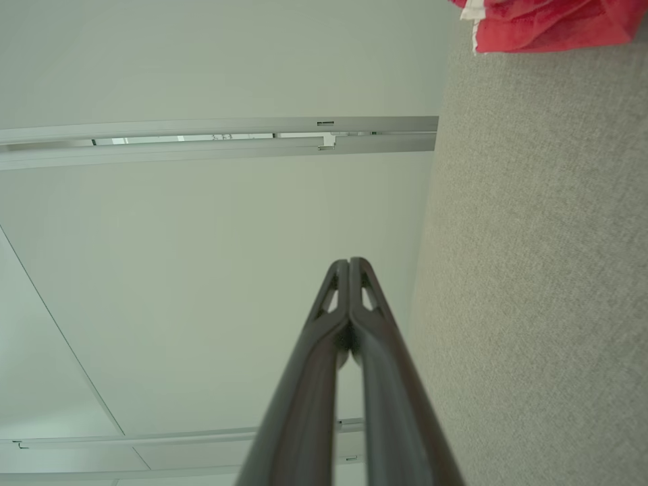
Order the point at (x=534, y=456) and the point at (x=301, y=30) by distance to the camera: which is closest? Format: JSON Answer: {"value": "point at (x=534, y=456)"}
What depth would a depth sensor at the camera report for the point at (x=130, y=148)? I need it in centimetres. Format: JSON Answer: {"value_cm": 64.7}
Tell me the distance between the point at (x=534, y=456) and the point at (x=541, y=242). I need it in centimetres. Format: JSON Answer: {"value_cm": 14.2}
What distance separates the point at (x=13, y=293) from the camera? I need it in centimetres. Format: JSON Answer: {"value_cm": 80.4}
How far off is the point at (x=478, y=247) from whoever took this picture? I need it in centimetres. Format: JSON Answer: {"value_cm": 28.1}
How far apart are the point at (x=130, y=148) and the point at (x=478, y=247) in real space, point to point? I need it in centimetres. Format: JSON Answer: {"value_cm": 65.0}
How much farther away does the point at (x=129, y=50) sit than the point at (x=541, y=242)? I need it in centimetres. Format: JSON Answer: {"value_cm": 37.6}
